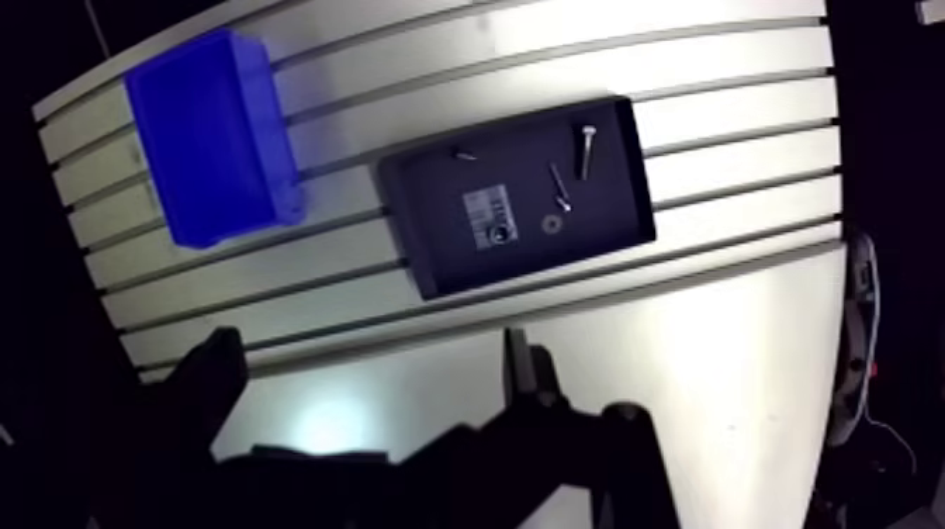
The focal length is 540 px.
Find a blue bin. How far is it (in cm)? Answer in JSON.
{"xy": [201, 90], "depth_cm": 41.6}
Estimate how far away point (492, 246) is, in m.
0.469
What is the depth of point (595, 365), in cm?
51.4
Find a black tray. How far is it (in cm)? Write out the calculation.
Pixel: (487, 230)
Edges: (396, 228), (643, 163)
Span in pixels = √((643 - 396)² + (228 - 163)²) = 255 px
True span ≈ 21.2 cm
Distance from the camera = focal length · true span / span in pixels = 540 · 21.2 / 255 = 44.9 cm
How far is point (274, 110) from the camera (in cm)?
41.3
